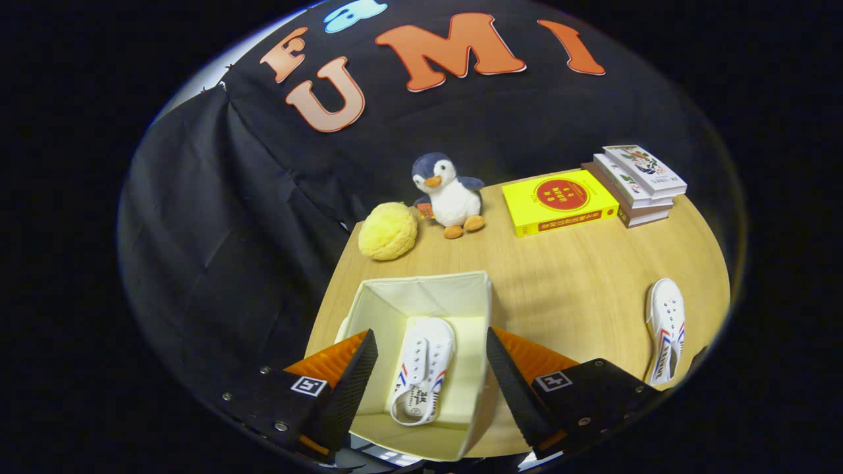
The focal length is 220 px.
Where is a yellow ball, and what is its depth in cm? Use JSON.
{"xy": [390, 226], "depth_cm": 50.3}
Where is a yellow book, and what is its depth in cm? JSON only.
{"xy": [563, 199], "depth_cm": 43.0}
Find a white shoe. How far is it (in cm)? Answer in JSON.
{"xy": [429, 349], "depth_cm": 31.6}
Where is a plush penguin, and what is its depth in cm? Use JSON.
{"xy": [449, 188], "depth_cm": 47.7}
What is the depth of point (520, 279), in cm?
38.5
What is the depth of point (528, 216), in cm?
43.8
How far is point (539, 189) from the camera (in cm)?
48.6
